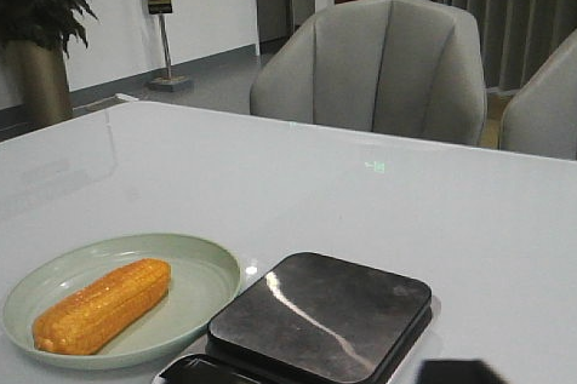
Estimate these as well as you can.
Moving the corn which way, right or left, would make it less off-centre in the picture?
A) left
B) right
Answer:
B
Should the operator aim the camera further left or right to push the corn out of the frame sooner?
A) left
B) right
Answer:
B
